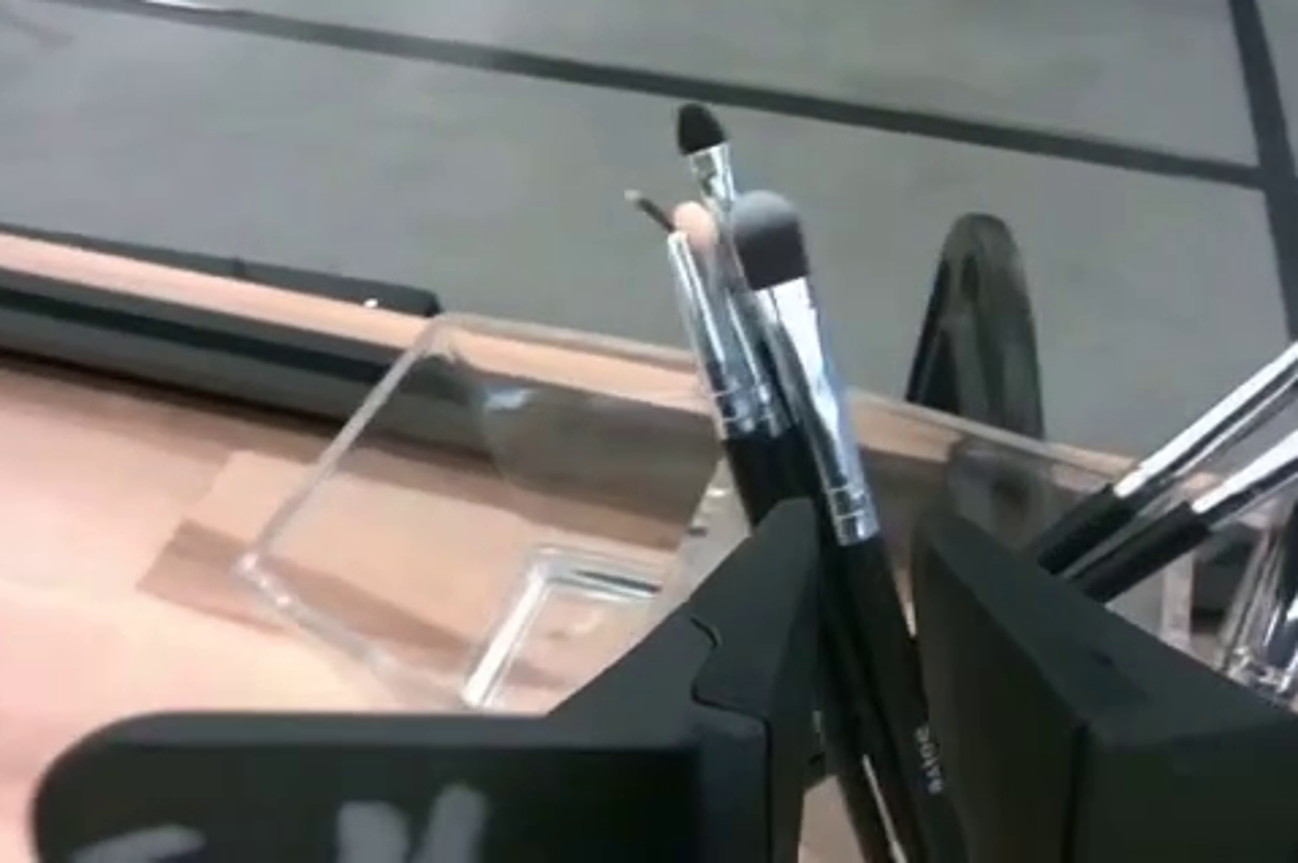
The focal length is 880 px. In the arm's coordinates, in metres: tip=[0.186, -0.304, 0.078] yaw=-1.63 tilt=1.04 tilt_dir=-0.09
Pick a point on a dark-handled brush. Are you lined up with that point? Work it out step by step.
Dark-handled brush: at (796, 440)
Spot straight below the gripper: (856, 557)
Gap right in the image ≈ -0.008 m
Gap up in the image ≈ 0.016 m
Image right, in the arm's axes = (cos(yaw), sin(yaw)) = (cos(-1.63), sin(-1.63)) = (-0.059, -0.998)
Image up, in the arm's axes = (-sin(yaw), cos(yaw)) = (0.998, -0.059)
Move = gap right * image right + gap up * image up = -0.008 * (-0.059, -0.998) + 0.016 * (0.998, -0.059) = (0.016, 0.007) m
New position = tip + move = (0.186, -0.304) + (0.016, 0.007) = (0.202, -0.297) m
Distance to move = sqrt(0.016^2 + 0.007^2) = 0.017 m
Lined up (within 0.02 m)? 0.017 < 0.02, so yes
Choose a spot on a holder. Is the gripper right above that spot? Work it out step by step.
Holder: at (465, 573)
Spot straight below the gripper: (856, 557)
Gap right in the image ≈ -0.078 m
Gap up in the image ≈ 0.039 m
Image right, in the arm's axes = (cos(yaw), sin(yaw)) = (cos(-1.63), sin(-1.63)) = (-0.059, -0.998)
Image up, in the arm's axes = (-sin(yaw), cos(yaw)) = (0.998, -0.059)
Move = gap right * image right + gap up * image up = -0.078 * (-0.059, -0.998) + 0.039 * (0.998, -0.059) = (0.044, 0.076) m
New position = tip + move = (0.186, -0.304) + (0.044, 0.076) = (0.230, -0.228) m
Distance to move = sqrt(0.044^2 + 0.076^2) = 0.088 m
Lined up (within 0.02 m)? 0.088 >= 0.02, so no
